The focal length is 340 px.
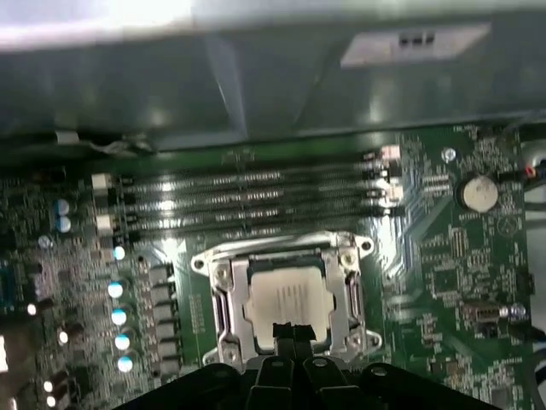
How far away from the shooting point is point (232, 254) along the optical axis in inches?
7.36

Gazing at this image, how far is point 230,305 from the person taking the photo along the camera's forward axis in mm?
186

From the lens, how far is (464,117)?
0.181m

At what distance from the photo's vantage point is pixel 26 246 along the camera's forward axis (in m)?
0.186

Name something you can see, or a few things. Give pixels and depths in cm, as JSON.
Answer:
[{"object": "cpu", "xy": [288, 305], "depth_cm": 18.5}, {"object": "green motherboard", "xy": [444, 265], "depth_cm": 19.6}]

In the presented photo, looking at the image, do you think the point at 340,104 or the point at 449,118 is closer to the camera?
the point at 340,104

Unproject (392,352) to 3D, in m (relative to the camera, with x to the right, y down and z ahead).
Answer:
(0.070, 0.084, 0.197)

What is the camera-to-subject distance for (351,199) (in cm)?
18.9

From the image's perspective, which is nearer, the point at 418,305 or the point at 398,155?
the point at 398,155

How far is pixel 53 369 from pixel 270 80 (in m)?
0.200

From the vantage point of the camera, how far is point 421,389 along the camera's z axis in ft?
0.319

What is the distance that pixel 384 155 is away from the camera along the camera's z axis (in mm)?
175

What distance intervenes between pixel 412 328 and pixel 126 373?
16.7 cm

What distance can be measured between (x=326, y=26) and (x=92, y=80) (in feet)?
0.209

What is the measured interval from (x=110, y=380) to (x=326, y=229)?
150 millimetres

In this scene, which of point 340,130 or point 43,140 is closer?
point 43,140

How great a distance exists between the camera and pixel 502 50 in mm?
88

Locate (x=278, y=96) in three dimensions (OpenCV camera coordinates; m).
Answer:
(0.002, -0.038, 0.112)
